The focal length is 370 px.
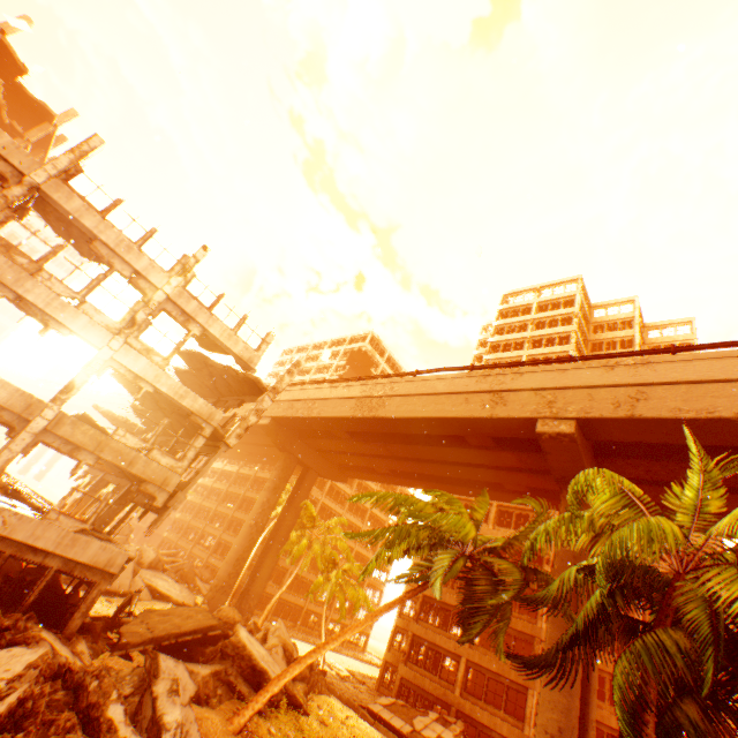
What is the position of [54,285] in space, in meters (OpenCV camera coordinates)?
(-10.60, -2.82, 12.45)

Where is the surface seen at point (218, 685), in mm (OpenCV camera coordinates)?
(-5655, 11895, 13867)

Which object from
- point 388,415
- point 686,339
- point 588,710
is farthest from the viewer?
point 686,339

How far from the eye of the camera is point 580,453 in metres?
16.8

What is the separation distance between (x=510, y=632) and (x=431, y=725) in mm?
8069

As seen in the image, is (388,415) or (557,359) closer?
(557,359)

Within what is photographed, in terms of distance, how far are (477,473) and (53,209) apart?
85.0 feet

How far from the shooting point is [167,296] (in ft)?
49.4

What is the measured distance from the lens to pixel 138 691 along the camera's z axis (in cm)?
1061

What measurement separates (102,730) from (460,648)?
27.7 meters

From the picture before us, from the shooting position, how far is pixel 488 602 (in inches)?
401

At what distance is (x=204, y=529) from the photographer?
174 feet

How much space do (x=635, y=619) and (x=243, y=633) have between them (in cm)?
1483

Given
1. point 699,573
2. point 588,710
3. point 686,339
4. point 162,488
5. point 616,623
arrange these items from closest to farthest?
point 699,573 < point 616,623 < point 162,488 < point 588,710 < point 686,339

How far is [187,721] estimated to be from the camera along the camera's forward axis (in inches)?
413

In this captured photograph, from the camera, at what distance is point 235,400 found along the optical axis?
20.5 meters

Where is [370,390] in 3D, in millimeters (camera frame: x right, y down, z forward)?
(122, 1499, 25922)

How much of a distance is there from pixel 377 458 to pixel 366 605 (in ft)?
39.5

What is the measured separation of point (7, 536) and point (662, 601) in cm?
1751

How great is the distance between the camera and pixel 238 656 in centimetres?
1500

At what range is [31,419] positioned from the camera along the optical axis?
11.7 metres

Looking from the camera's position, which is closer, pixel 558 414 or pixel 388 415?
pixel 558 414

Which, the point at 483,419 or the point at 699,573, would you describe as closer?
the point at 699,573
